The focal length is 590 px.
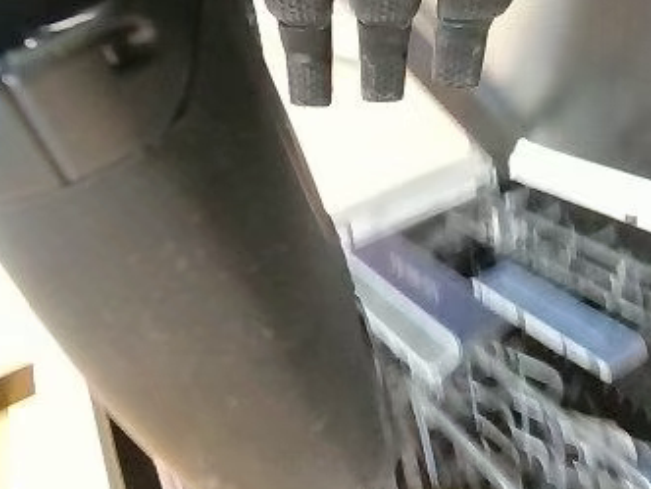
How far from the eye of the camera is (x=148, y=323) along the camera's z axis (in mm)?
65

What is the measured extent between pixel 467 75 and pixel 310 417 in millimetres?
113

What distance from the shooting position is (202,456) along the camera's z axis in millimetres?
82

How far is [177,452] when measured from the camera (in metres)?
0.082

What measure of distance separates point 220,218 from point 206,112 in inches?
0.44

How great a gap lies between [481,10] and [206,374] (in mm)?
103

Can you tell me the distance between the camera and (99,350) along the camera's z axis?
68 millimetres

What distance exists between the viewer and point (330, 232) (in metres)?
0.082

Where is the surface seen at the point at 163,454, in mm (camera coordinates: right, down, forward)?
(-22, 29, 84)

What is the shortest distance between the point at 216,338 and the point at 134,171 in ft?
0.076

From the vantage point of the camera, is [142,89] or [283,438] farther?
[283,438]

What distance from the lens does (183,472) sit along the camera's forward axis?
0.087 m

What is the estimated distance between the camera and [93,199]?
0.181 feet

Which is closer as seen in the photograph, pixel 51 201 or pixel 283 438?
pixel 51 201

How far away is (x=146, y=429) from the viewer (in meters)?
0.080

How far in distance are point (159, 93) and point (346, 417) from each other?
0.180 ft

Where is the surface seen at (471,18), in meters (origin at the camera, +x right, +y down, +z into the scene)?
(0.034, -0.053, 0.135)

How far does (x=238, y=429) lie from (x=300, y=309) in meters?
0.018

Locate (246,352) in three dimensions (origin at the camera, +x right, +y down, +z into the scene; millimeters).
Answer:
(-9, 13, 72)

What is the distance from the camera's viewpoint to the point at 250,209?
64 millimetres
